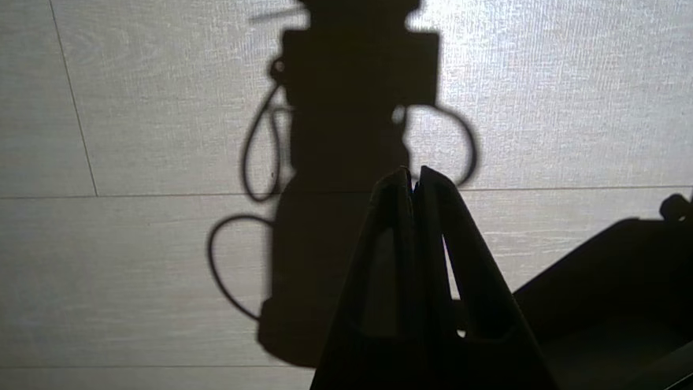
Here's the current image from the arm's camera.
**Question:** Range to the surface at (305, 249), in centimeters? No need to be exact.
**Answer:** 49 centimeters

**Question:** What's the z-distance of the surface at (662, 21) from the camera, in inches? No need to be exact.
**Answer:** 16 inches

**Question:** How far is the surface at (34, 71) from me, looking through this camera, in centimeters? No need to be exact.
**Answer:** 45 centimeters

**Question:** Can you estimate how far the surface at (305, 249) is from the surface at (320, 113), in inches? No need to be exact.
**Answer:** 5 inches

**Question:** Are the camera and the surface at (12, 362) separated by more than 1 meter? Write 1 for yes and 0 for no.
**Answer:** 0

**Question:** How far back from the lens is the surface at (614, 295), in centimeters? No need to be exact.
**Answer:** 49 centimeters

